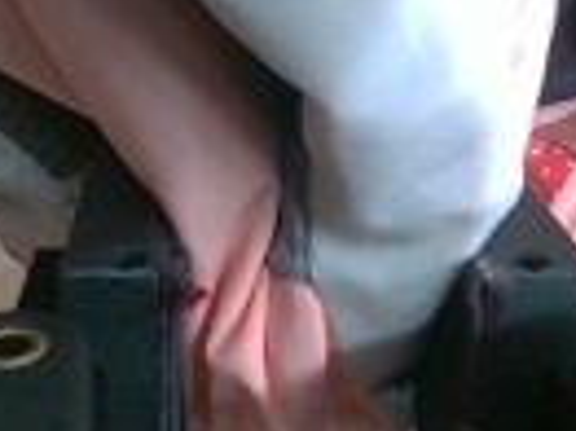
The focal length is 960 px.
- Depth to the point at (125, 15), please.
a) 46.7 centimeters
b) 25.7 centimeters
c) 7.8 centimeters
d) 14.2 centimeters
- c
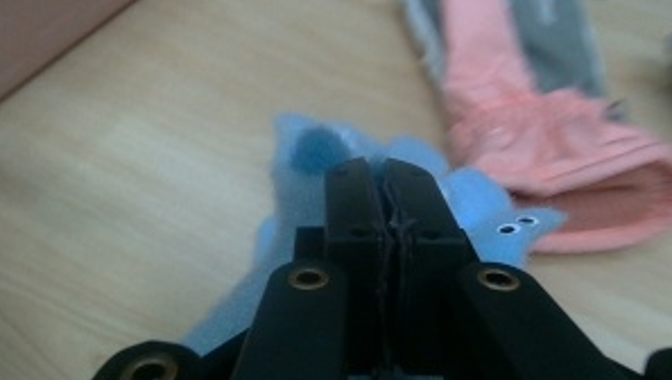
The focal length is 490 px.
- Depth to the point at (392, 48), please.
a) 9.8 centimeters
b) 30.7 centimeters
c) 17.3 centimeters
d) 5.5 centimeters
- b
